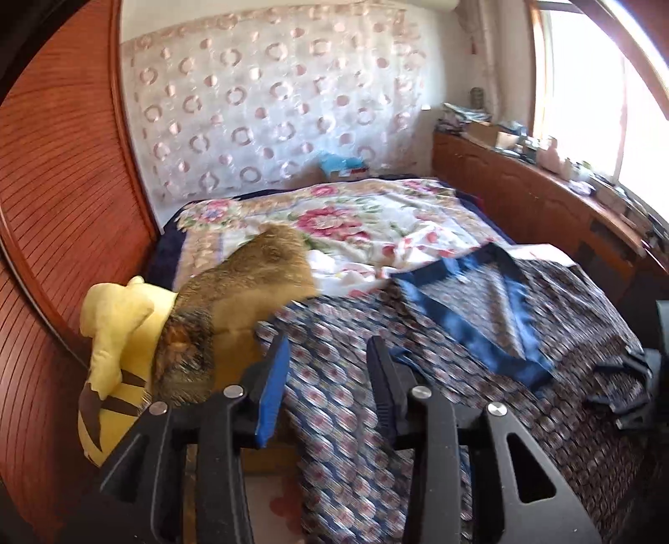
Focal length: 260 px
[request] In terms of distance to the camera, which is greater: the brown furry cushion at pixel <254, 285> or the wooden cabinet at pixel <522, 196>?
[reply] the wooden cabinet
[request] From where this photo was taken, how far away is the yellow plush toy at pixel <121, 334>?
[reply] roughly 286 millimeters
[request] For this image, determine the depth of the floral bedspread at pixel <355, 218>.
[reply] roughly 1005 millimeters
[request] From the floral bedspread at pixel <355, 218>, how far is the wooden cabinet at pixel <522, 196>?
[reply] roughly 1069 millimeters
[request] Compute the depth of pixel <192, 410> in camera coordinates.
[reply] roughly 69 millimeters
[request] ok so pixel <311, 222> and pixel <297, 409>, which one is further away from the camera in this shot
[reply] pixel <311, 222>
[request] Estimate the distance from the camera to pixel <274, 332>.
[reply] roughly 199 millimeters
